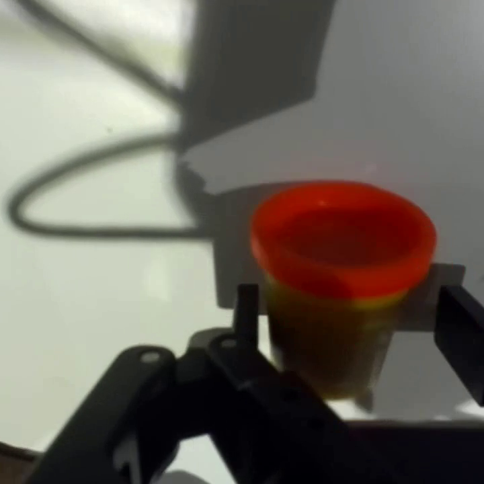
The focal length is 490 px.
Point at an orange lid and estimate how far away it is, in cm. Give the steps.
Position in the image: (343, 236)
Endpoints: (251, 239), (435, 239)
Apparent size = 435 - 251 = 184 px
Actual size ~ 5.2 cm
Depth = focal length * actual size / apparent size = 490 * 5.2 / 184 = 13.8 cm
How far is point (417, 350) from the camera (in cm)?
19.0
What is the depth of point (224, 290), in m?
0.182
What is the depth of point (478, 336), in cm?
13.5
